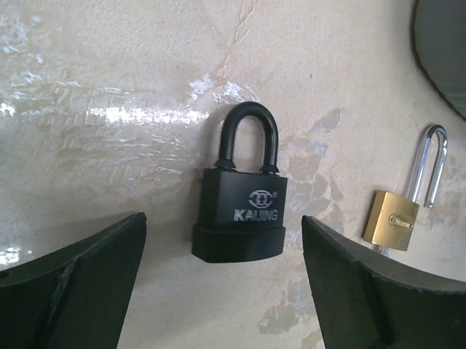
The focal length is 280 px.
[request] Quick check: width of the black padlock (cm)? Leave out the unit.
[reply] 4.9
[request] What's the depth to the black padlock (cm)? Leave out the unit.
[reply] 15.2
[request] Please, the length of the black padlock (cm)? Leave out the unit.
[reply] 8.8
